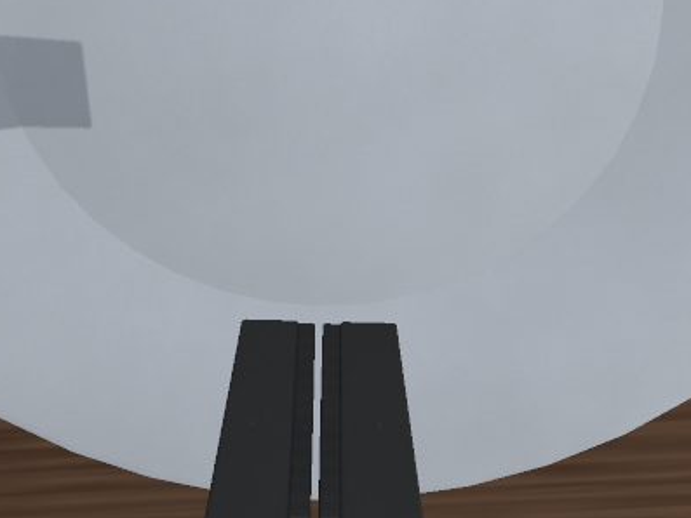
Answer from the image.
Q1. Say which is nearer to the lens: pixel [209, 395] or the plate seen at [319, 89].
A1. The plate seen at [319, 89]

Q2. Pixel [505, 402] is how far from the camera?
A2. 23.4 cm

Q3. Tell me the distance from the camera to pixel [578, 110].
A3. 19.8 cm

Q4. Along the viewing direction, how far away is pixel [281, 273]?
A4. 22.3 cm

Q5. depth from camera for pixel [267, 244]
A5. 21.8 cm

Q6. If you stretched a string from pixel [267, 244] straight to pixel [439, 146], how long would it be?
A6. 4.6 cm

Q7. From the camera, how far is pixel [61, 19]?
A7. 18.4 cm

Q8. For the log: distance between pixel [505, 402] and the plate seen at [319, 89]?
A8. 9.1 cm

